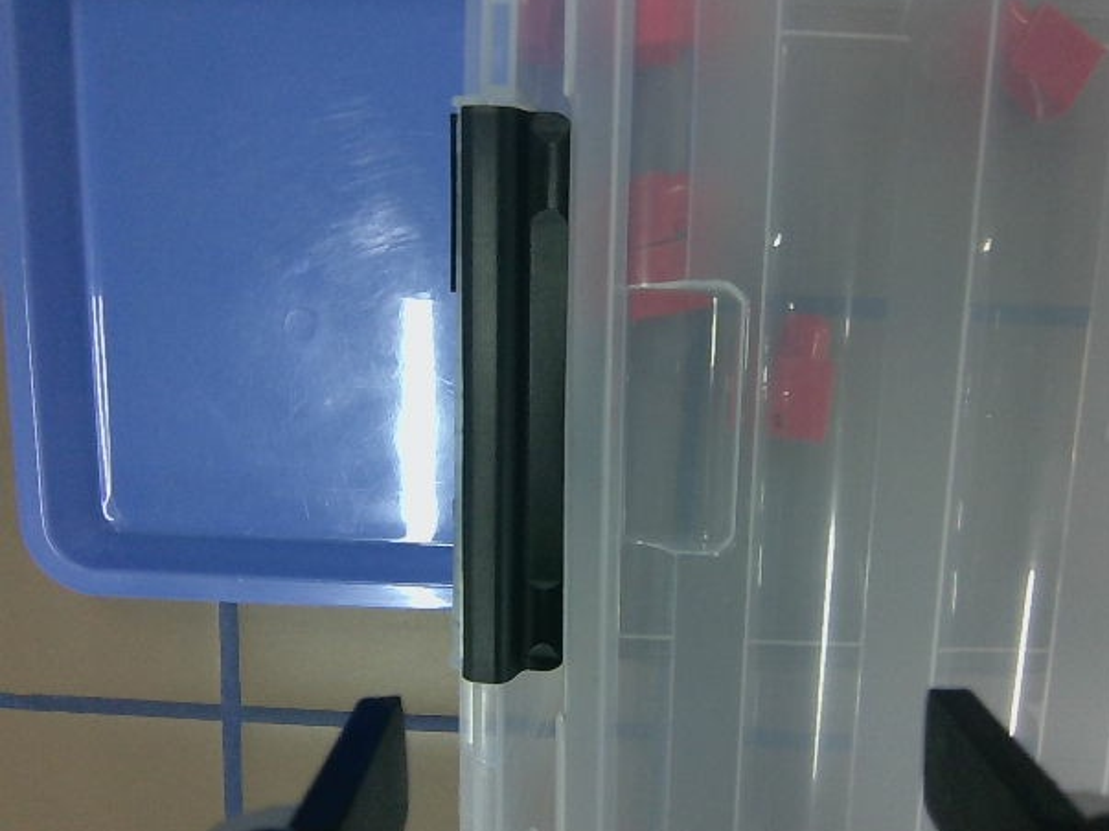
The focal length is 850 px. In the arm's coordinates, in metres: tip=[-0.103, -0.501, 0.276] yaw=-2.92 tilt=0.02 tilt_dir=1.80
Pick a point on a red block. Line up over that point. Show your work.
Red block: pixel (1052, 57)
Going straight down, the gripper lands at: (622, 450)
Error right in the picture ≈ 0.197 m
Error up in the picture ≈ 0.177 m
Picture right, in the arm's axes = (cos(yaw), sin(yaw)) = (cos(-2.92), sin(-2.92)) = (-0.976, -0.220)
Picture up, in the arm's axes = (-sin(yaw), cos(yaw)) = (0.220, -0.976)
Move = error right · picture right + error up · picture up = 0.197 · (-0.976, -0.220) + 0.177 · (0.220, -0.976) = (-0.153, -0.216) m
Target = tip + move = (-0.103, -0.501) + (-0.153, -0.216) = (-0.256, -0.717) m
Distance to move = √((-0.153)² + (-0.216)²) = 0.265 m
Lined up to begin with (within 0.02 m)? 0.265 ≥ 0.02, so no
